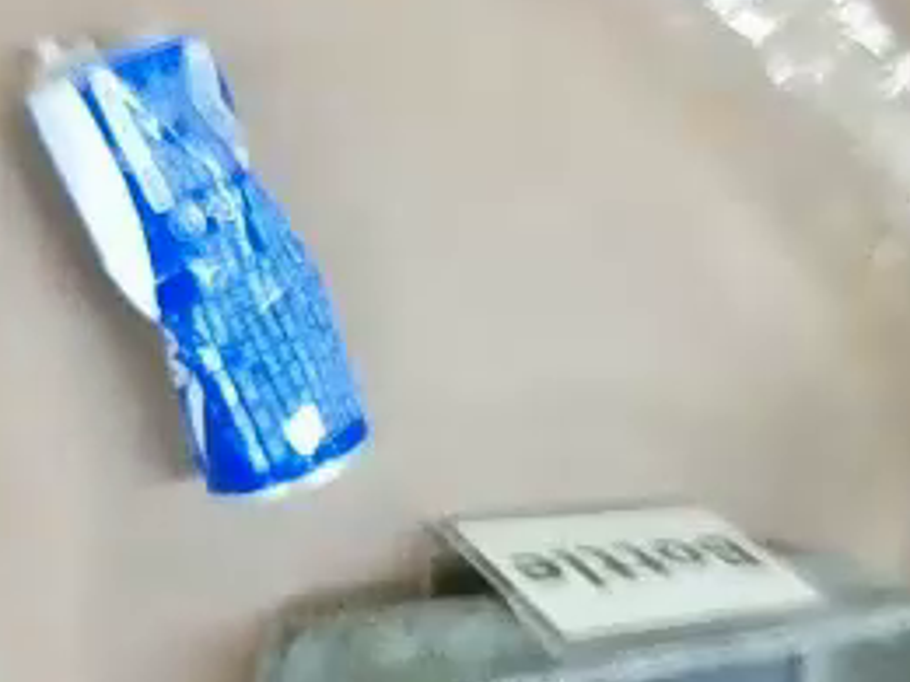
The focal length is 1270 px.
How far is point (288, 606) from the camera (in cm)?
40.9
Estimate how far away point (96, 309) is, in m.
0.373
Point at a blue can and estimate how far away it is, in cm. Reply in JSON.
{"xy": [204, 264], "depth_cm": 33.5}
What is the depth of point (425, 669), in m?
0.352
